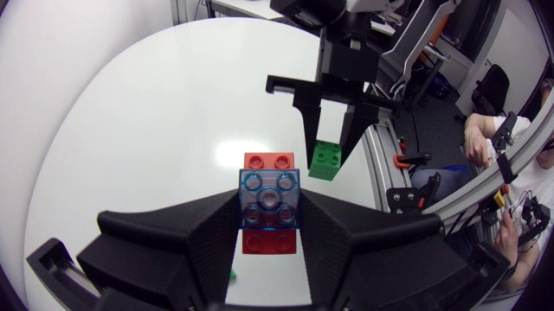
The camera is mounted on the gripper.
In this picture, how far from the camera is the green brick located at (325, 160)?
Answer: 8.1 inches
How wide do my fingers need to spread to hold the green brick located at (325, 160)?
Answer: 1.2 inches
